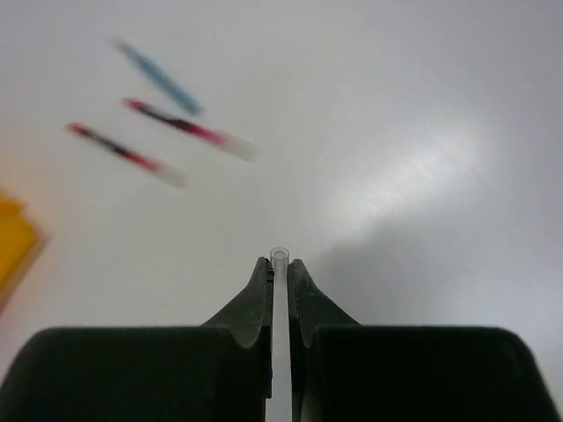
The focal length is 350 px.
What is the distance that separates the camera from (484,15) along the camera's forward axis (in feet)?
0.853

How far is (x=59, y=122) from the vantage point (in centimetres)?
35.2

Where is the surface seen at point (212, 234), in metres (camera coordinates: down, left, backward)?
(0.018, 0.065, -0.305)

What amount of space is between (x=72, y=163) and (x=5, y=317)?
18.0 cm

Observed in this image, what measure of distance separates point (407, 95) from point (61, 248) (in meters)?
0.355

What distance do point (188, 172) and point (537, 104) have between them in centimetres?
28.1

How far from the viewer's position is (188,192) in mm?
313

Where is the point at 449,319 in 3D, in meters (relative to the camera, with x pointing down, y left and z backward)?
(0.079, -0.121, -0.255)

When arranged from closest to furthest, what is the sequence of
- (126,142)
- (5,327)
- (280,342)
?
(280,342)
(126,142)
(5,327)

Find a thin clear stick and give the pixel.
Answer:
(281,254)

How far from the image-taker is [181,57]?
32.0cm

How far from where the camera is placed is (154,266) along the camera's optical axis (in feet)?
1.045

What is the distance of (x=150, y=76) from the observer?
327 millimetres

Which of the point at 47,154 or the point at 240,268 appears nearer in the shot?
the point at 240,268

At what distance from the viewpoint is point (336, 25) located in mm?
286

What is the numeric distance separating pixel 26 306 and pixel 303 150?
0.326 m

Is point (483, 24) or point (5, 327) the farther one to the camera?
point (5, 327)

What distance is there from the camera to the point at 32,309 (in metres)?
0.353
